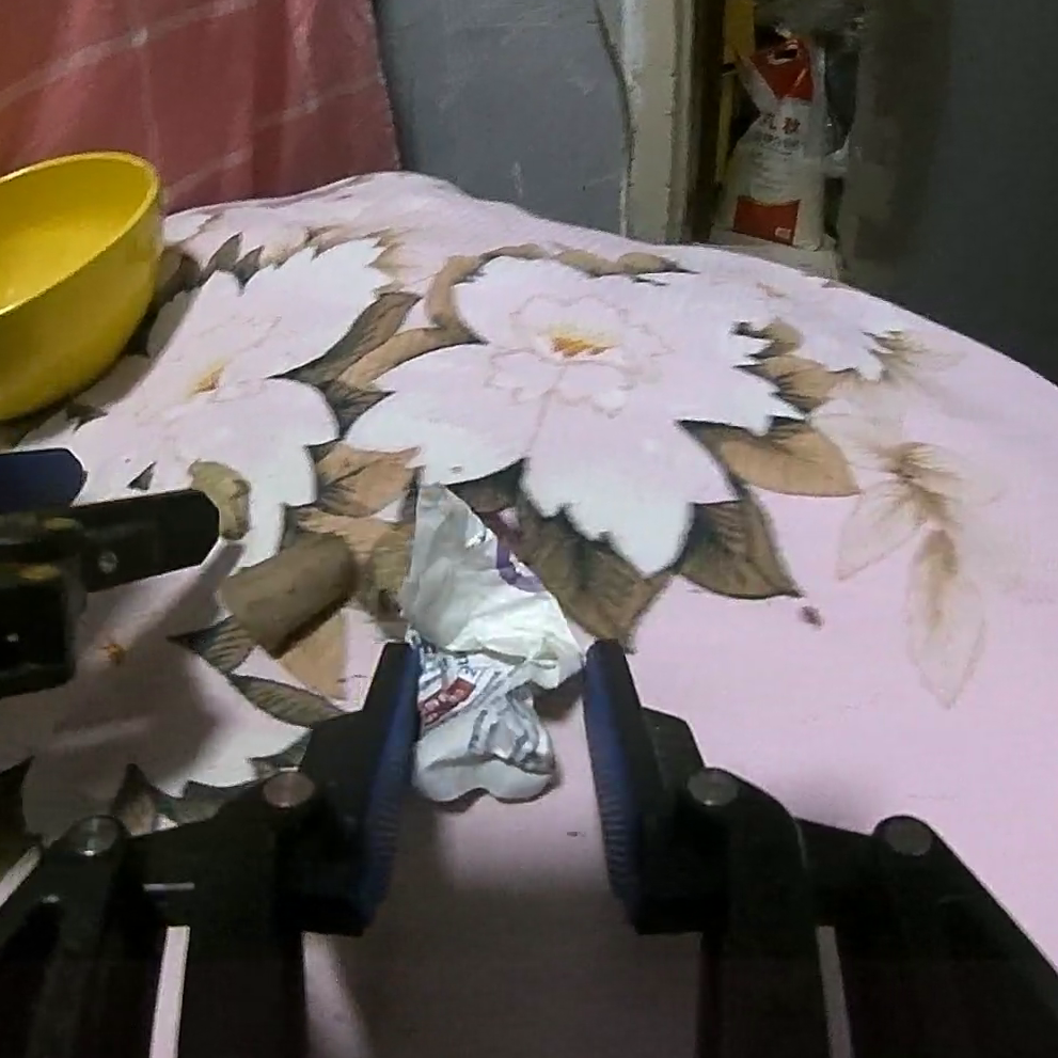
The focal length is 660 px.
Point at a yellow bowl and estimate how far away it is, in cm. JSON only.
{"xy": [24, 317], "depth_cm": 16.7}
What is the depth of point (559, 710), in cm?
12.2
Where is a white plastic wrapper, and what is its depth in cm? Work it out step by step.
Location: (492, 635)
Edge pixels: (483, 524), (503, 799)
Size in the image = √((503 - 483)² + (799 - 524)²) = 276 px
True size ≈ 5.1 cm
Distance from the camera = focal length · true size / size in the image = 660 · 5.1 / 276 = 12.2 cm
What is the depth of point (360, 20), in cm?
40.4
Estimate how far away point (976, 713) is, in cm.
9.8
